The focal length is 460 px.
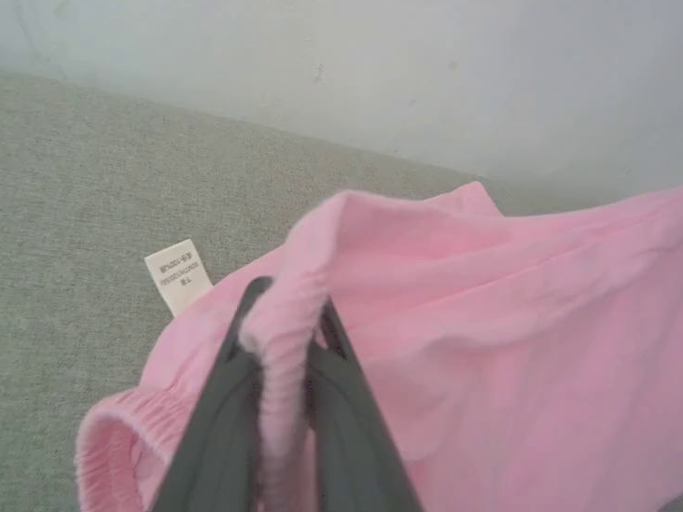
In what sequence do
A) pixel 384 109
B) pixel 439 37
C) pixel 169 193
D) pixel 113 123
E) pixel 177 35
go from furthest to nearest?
1. pixel 384 109
2. pixel 439 37
3. pixel 177 35
4. pixel 113 123
5. pixel 169 193

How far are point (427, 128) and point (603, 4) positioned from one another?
0.643 ft

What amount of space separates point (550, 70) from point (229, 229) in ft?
1.328

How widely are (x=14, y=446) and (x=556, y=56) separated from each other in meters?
0.525

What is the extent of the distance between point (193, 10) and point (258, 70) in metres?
0.080

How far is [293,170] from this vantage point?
309mm

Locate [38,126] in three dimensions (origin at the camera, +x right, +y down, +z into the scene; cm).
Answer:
(-17.2, -7.3, 24.4)

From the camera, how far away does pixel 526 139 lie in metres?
0.555

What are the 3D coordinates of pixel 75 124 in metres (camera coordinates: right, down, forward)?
(-0.159, -0.078, 0.258)

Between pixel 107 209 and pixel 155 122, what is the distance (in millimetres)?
96

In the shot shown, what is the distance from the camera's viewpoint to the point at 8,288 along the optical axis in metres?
0.174

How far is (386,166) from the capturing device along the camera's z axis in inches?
14.48

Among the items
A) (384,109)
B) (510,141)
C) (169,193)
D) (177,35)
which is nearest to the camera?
(169,193)

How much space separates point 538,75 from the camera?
482mm

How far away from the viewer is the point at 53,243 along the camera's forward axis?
0.639ft

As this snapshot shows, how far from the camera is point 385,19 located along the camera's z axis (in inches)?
16.11

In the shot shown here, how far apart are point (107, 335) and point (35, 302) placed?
0.104 feet

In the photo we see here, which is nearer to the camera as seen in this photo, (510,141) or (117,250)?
(117,250)

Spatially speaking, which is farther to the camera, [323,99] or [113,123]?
[323,99]

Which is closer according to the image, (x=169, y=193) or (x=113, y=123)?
(x=169, y=193)

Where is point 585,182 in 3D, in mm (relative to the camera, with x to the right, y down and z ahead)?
(321, -97, 633)

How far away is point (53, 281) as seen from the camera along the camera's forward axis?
0.184m

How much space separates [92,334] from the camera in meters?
0.176
